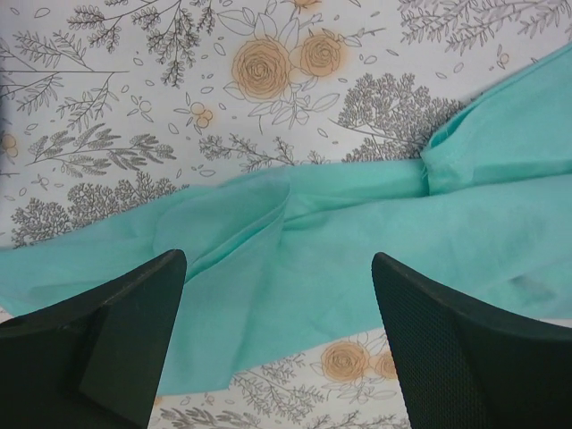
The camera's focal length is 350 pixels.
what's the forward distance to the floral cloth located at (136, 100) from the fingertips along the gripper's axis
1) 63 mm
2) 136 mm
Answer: 2
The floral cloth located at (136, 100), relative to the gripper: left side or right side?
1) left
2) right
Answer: 1
